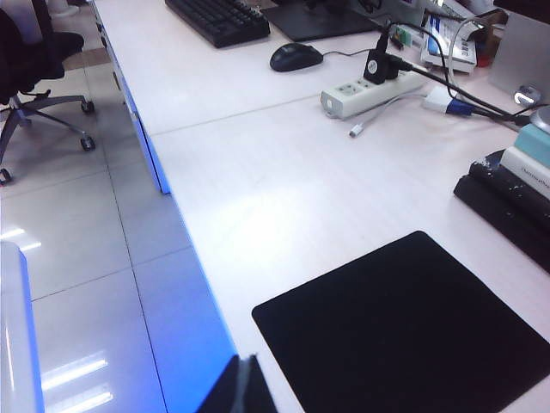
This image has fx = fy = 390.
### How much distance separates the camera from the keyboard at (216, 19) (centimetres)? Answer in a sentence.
From the viewpoint of this photo, the keyboard at (216, 19) is 90.2 centimetres away.

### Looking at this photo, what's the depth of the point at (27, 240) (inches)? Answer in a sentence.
The camera sees the point at (27, 240) at a depth of 59.3 inches.

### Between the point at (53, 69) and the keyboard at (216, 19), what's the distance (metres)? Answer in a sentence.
Taking depth into account, the point at (53, 69) and the keyboard at (216, 19) are 1.143 metres apart.

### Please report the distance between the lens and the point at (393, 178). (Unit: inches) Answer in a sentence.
The distance from the camera to the point at (393, 178) is 20.6 inches.

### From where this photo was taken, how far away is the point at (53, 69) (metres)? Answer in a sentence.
Seen from the camera, the point at (53, 69) lies at a depth of 1.679 metres.

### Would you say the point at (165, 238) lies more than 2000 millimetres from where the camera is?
no

